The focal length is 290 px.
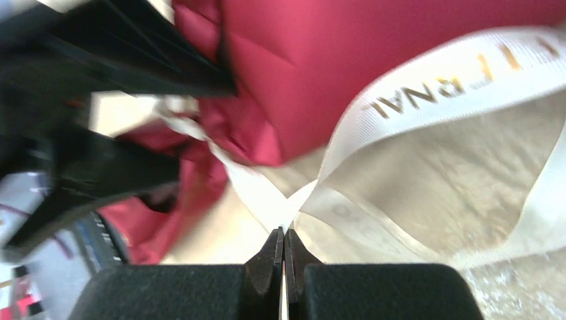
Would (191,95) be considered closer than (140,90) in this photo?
No

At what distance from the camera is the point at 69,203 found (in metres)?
0.184

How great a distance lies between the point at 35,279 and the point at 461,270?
96.5cm

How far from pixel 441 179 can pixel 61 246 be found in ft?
2.200

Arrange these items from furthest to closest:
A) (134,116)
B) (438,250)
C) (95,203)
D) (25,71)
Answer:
(134,116)
(95,203)
(438,250)
(25,71)

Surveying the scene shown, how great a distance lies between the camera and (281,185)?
21.2 centimetres

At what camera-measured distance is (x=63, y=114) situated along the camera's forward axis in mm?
173

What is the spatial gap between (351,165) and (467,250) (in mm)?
74

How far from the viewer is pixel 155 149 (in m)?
0.230

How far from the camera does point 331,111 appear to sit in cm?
15.4

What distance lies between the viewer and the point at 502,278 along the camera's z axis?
13.6cm

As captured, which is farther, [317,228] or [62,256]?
[62,256]

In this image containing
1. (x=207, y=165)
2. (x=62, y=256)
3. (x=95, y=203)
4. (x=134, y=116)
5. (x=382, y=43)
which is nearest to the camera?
(x=382, y=43)

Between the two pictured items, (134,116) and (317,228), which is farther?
(134,116)

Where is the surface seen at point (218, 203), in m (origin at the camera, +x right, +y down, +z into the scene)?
(-0.058, 0.040, 0.262)

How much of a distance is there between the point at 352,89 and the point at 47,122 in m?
0.165

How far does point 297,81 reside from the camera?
145 millimetres

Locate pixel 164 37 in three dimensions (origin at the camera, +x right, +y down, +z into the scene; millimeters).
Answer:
(-66, -68, 163)

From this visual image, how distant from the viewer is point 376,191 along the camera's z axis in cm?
16.9

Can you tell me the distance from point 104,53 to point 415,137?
156 millimetres

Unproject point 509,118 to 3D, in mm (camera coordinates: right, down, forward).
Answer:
(101, -18, 126)

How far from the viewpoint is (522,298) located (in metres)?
0.133

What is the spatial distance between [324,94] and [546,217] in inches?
4.48
